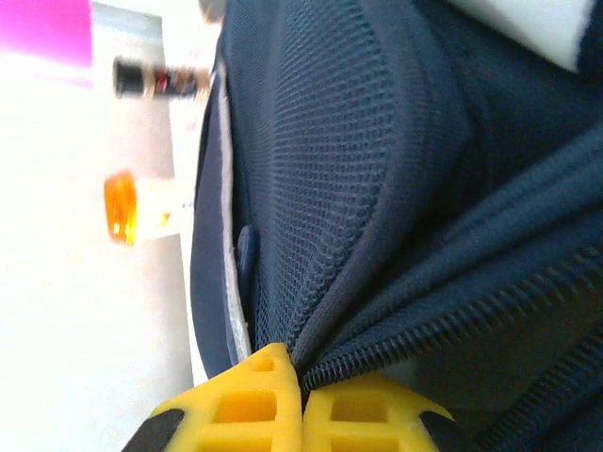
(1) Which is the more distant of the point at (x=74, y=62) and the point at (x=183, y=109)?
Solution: the point at (x=183, y=109)
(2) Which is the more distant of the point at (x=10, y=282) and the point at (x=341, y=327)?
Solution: the point at (x=10, y=282)
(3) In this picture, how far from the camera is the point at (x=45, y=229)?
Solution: 56.8 cm
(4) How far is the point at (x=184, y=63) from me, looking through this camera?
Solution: 53.6 cm
